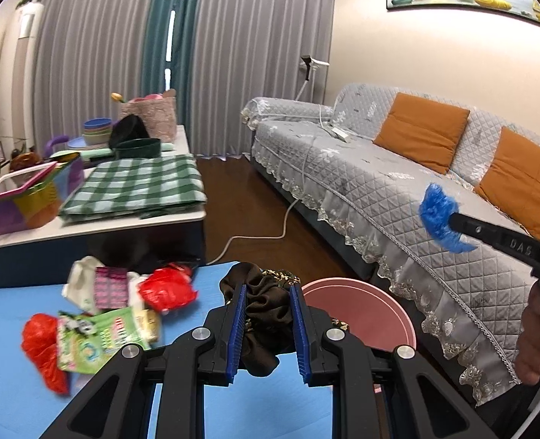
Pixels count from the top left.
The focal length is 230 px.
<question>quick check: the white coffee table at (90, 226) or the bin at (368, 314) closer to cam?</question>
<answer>white coffee table</answer>
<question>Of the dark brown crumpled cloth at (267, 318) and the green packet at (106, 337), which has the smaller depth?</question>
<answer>dark brown crumpled cloth</answer>
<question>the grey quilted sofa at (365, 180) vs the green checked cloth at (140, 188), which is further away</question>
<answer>grey quilted sofa</answer>
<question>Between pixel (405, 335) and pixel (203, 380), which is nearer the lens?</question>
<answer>pixel (203, 380)</answer>
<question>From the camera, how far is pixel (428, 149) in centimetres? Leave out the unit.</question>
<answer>93.5</answer>
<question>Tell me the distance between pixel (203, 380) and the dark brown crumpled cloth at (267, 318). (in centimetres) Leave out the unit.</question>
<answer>5.4</answer>
